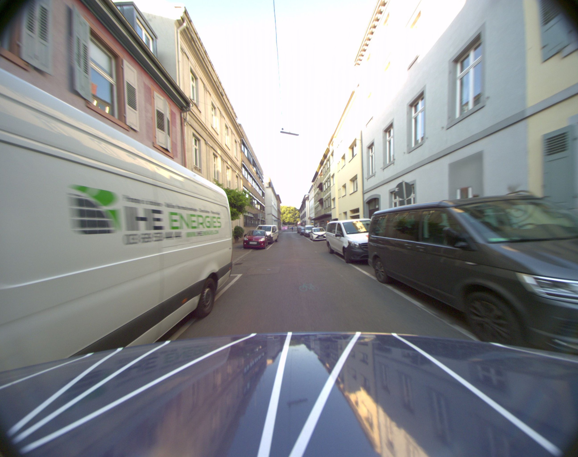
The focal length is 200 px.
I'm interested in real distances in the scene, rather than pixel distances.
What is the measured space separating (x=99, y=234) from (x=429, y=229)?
176 inches

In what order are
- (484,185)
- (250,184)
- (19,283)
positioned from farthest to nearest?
1. (250,184)
2. (484,185)
3. (19,283)

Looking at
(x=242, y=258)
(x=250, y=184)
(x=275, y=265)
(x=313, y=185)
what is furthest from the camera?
(x=313, y=185)

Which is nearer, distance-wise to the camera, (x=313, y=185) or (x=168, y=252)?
(x=168, y=252)

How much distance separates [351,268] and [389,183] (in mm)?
6857

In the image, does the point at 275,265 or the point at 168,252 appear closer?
the point at 168,252

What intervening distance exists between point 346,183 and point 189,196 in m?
19.5

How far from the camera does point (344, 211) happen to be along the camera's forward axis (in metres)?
21.9

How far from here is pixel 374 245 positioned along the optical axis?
5709 mm

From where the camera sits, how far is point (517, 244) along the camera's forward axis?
253 centimetres

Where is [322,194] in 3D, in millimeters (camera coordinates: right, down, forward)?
(5714, -6414, 35862)

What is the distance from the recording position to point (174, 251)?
105 inches

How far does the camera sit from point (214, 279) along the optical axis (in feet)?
12.9

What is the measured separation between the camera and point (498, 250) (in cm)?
251

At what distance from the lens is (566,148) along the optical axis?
431 centimetres

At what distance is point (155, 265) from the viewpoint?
2298 mm

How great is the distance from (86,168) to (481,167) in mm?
8914

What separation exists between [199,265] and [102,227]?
171 cm

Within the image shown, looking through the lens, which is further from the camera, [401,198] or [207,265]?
[401,198]

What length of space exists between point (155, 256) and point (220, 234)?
2.12 metres

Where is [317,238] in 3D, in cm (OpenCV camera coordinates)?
(293, 78, 2164)

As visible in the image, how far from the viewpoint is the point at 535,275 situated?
2073 mm

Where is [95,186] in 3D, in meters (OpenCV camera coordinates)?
(-1.60, -0.36, 1.67)
